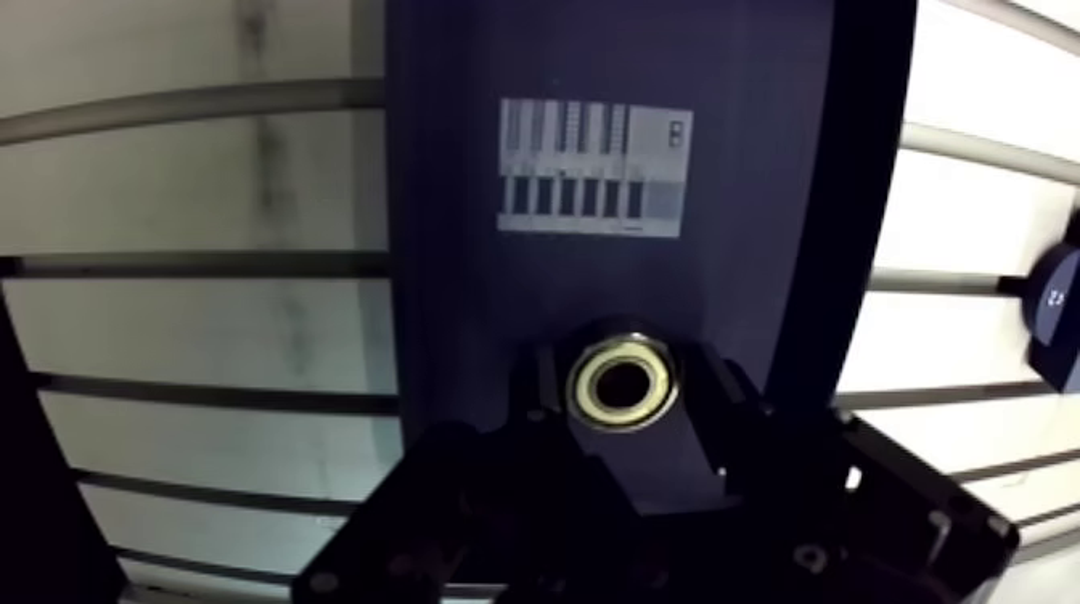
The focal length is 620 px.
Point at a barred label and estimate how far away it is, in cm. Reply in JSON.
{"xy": [595, 166], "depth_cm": 15.8}
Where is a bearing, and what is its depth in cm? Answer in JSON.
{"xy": [621, 384], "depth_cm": 18.2}
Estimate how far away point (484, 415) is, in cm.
19.3
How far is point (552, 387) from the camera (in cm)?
15.2
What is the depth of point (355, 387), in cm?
19.5
